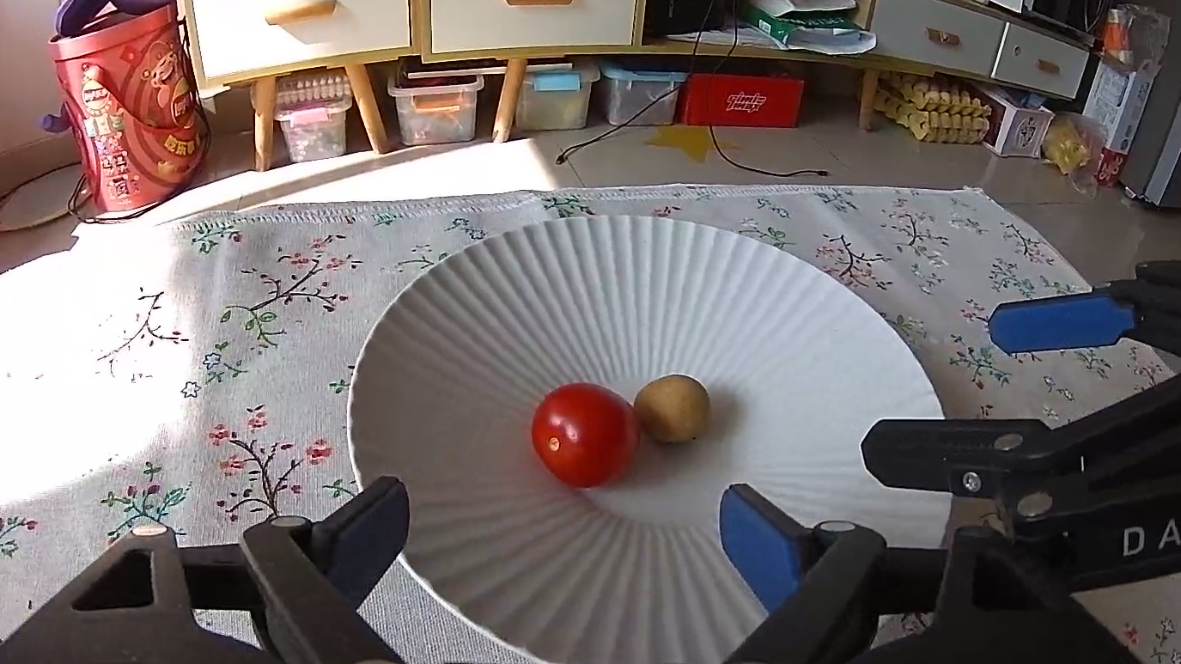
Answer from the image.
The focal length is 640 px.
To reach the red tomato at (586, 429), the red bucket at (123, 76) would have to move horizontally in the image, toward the right.
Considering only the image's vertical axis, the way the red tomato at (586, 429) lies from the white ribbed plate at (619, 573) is up.
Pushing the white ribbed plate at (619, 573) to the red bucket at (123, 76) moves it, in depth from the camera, farther
